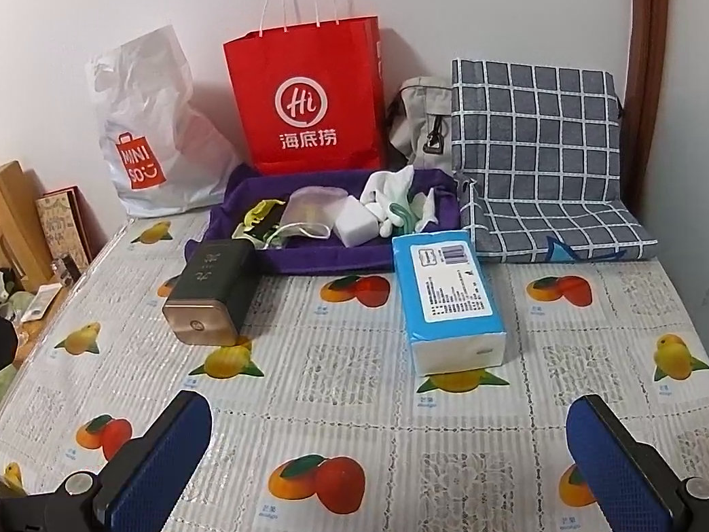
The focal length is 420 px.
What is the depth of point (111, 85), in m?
0.486
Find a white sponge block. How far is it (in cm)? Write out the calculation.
Pixel: (356, 225)
Edges: (339, 239), (369, 209)
Size in pixels = sqrt((369 - 339)^2 + (239 - 209)^2) = 42 px
True size ≈ 5.9 cm
Distance from the camera = focal length * true size / size in pixels = 420 * 5.9 / 42 = 59.0 cm
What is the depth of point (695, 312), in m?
0.566
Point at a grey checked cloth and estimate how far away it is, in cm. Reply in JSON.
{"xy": [534, 133], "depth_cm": 56.6}
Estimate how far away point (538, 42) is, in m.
0.634
